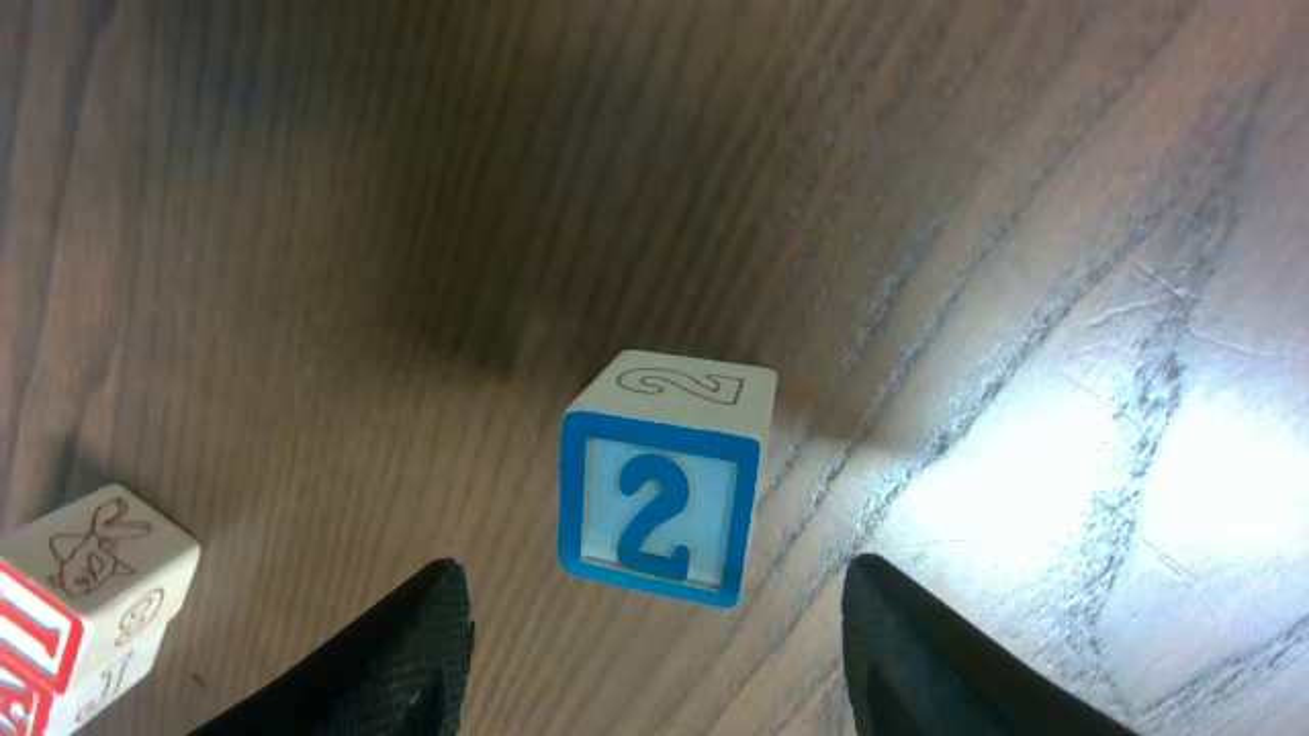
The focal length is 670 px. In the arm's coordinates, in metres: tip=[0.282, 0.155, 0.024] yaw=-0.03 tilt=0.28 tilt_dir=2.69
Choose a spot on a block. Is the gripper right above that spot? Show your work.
Block: pixel (665, 422)
Going straight down, the gripper lands at: (655, 588)
Offset right in the picture ~ 0.001 m
Offset up in the picture ~ 0.027 m
Picture right, in the arm's axes = (cos(yaw), sin(yaw)) = (cos(-0.03), sin(-0.03)) = (1.000, -0.030)
Picture up, in the arm's axes = (-sin(yaw), cos(yaw)) = (0.030, 1.000)
Move = offset right * picture right + offset up * picture up = 0.001 * (1.000, -0.030) + 0.027 * (0.030, 1.000) = (0.002, 0.027) m
Goal = tip + move = (0.282, 0.155) + (0.002, 0.027) = (0.284, 0.182) m
Distance to move = sqrt(0.002**2 + 0.027**2) = 0.027 m
Lined up (within 0.02 m)? 0.027 >= 0.02, so no
